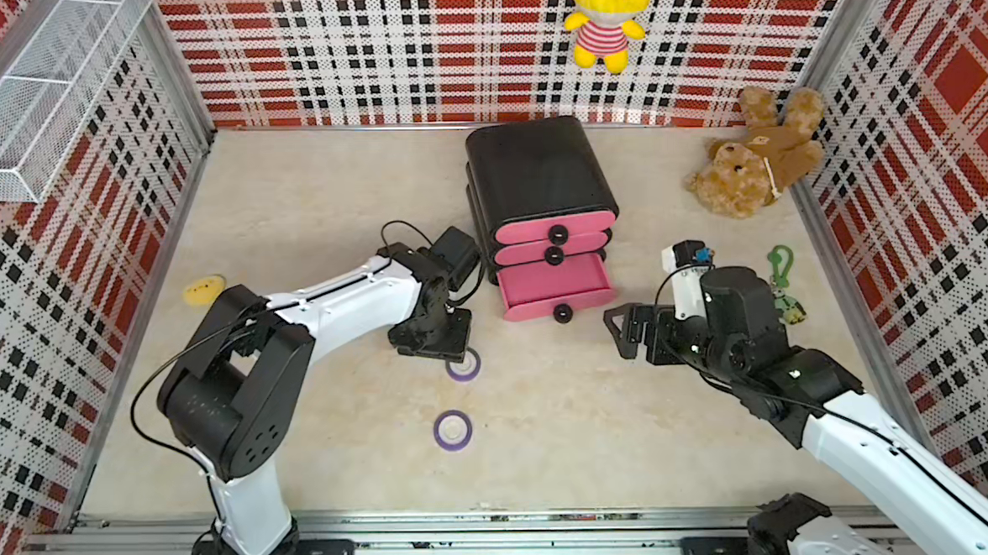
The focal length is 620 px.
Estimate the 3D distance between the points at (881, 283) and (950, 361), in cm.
16.9
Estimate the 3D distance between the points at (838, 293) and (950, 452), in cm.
26.1
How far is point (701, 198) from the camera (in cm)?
109.5
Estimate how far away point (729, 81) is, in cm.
120.3
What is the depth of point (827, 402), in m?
0.545
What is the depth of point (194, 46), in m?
1.135
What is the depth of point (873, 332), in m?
1.008
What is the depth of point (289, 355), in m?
0.474
